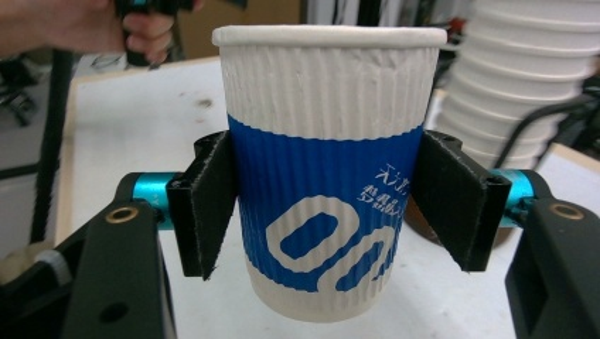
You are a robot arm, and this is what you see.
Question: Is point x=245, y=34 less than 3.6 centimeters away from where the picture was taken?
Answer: no

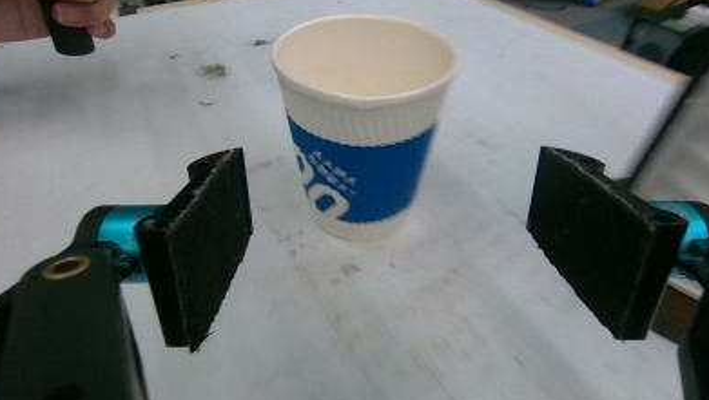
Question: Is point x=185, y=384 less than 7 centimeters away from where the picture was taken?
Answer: no

